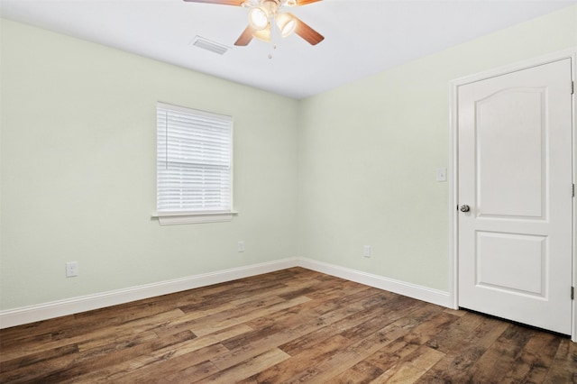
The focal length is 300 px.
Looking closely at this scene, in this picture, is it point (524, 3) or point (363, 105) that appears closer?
point (524, 3)

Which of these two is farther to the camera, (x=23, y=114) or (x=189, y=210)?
(x=189, y=210)

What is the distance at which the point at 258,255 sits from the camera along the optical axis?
13.6 ft

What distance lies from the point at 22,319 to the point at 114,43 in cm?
258

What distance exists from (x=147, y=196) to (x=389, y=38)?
9.42 ft

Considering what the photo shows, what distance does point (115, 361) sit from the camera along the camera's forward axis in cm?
199

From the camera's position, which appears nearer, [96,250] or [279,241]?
[96,250]

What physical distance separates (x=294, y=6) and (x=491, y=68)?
1857 mm

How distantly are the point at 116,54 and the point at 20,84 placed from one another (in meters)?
0.85

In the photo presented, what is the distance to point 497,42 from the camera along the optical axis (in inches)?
105

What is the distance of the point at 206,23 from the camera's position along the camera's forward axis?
8.37ft

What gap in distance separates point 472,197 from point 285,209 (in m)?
2.44

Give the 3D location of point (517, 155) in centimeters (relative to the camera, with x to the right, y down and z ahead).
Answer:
(193, -31, 253)

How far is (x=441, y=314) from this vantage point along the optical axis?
278 cm

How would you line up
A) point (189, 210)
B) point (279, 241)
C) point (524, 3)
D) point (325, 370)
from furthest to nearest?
point (279, 241) > point (189, 210) > point (524, 3) > point (325, 370)

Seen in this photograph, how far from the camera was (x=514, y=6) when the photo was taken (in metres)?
2.30

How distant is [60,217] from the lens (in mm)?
2711

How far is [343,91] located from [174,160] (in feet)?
7.58

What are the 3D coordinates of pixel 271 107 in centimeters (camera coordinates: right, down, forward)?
(-24, -121, 434)

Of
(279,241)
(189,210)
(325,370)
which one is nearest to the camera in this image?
(325,370)

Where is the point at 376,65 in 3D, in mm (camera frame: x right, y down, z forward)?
(982, -1415, 3365)

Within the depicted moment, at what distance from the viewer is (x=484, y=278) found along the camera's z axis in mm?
2727

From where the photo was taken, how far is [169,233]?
335cm
